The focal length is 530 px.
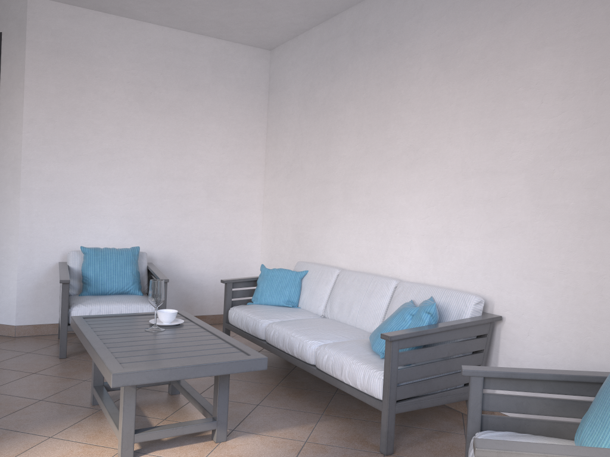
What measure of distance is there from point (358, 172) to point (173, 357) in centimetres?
230

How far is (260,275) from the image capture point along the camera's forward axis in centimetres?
445

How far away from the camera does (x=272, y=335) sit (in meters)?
3.63

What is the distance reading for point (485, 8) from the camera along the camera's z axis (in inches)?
125

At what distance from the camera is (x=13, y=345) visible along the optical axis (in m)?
4.25

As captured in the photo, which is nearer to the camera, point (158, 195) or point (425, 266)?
point (425, 266)

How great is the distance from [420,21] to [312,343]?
2.30 m

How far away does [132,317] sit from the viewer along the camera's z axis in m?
3.30

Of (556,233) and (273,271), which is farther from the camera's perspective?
(273,271)

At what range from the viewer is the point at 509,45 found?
3013 millimetres

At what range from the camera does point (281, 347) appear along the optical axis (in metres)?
3.52

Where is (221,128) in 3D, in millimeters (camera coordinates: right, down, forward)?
(-852, -1022, 5377)

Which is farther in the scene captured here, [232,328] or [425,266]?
[232,328]

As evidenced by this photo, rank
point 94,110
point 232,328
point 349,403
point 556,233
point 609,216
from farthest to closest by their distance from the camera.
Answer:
point 94,110, point 232,328, point 349,403, point 556,233, point 609,216

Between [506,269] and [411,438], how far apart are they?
1.07 m

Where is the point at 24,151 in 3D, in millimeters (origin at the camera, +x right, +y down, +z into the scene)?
(-2380, -655, 4487)

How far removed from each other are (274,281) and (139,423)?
5.74 feet

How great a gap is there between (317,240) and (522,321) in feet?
7.08

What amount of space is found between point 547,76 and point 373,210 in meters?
1.59

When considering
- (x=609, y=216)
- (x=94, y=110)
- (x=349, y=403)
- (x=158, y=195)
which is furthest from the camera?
(x=158, y=195)

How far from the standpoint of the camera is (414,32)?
369cm

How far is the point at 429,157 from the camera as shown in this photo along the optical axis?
353 cm

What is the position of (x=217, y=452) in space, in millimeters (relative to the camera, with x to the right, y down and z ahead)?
(-421, 1074, 2530)
